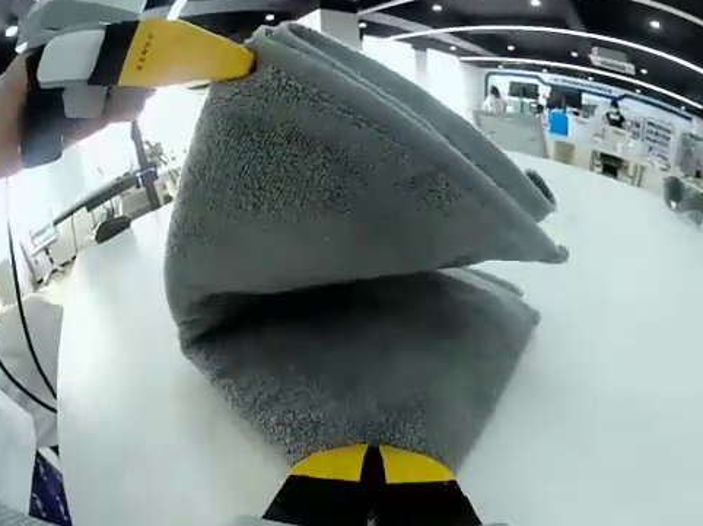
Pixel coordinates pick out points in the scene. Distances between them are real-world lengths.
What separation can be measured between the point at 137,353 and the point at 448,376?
0.22m

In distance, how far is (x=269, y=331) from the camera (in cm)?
16.8

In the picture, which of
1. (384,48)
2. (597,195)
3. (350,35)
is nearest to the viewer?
(597,195)

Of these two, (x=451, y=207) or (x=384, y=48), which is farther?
(x=384, y=48)

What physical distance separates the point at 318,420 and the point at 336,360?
0.03 metres

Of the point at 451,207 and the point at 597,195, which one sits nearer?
the point at 451,207

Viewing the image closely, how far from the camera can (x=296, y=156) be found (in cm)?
10.0

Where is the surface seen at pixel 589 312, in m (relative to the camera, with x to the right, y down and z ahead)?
(0.183, 0.032, 0.184)

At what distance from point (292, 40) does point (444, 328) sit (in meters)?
0.15

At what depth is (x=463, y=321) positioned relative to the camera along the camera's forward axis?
165mm

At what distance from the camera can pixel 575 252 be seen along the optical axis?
0.875 ft

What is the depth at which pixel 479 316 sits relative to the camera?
16.9cm

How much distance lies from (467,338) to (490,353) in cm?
1.5

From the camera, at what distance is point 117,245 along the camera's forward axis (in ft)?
1.49

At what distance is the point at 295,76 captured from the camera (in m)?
0.08

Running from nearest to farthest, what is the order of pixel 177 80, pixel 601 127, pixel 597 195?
pixel 177 80 < pixel 597 195 < pixel 601 127

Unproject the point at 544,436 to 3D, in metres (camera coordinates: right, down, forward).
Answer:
(0.094, 0.081, 0.110)

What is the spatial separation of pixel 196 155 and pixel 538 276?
262 millimetres

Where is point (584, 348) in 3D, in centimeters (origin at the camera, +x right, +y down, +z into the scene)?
(15.2, 5.2, 15.4)

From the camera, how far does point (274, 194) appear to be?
108mm

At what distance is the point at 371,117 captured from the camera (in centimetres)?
9.1

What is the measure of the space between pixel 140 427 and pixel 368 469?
0.474 ft

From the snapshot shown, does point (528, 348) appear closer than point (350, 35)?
Yes
